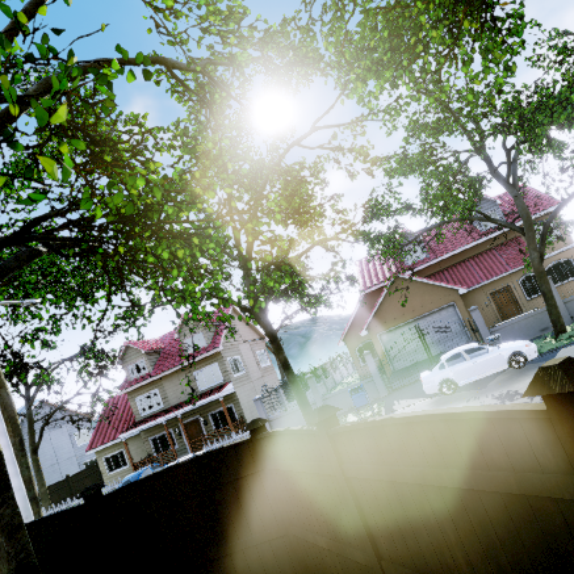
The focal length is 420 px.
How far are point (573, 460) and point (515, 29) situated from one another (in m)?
7.59

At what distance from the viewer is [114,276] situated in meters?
15.5

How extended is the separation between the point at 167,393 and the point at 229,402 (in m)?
4.76

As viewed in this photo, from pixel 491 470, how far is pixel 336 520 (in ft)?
9.41

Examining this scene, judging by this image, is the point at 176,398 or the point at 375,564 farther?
the point at 176,398

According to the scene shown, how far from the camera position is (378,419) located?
3585mm

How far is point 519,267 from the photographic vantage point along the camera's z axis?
2666 centimetres

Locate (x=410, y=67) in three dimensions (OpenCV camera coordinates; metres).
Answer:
(2.22, -3.92, 7.35)

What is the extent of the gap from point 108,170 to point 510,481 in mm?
10831

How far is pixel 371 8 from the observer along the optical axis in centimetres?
762

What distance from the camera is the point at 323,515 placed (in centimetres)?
523

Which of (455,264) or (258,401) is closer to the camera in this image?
(258,401)

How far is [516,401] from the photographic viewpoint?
11240 millimetres

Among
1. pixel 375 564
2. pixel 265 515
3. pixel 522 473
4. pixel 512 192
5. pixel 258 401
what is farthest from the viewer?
pixel 258 401

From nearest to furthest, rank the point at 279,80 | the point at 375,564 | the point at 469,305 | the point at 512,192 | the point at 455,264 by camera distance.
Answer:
the point at 375,564 < the point at 279,80 < the point at 512,192 < the point at 469,305 < the point at 455,264

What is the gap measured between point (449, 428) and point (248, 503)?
15.7 feet

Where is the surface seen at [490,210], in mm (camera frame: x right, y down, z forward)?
(15037, -5612, 29583)

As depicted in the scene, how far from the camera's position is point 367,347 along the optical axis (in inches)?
1263

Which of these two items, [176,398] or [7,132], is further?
[176,398]

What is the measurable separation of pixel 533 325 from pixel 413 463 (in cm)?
1948

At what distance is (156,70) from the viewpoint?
13712 mm

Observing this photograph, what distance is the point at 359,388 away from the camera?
1821cm

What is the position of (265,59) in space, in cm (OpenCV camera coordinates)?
(-61, -730, 1374)
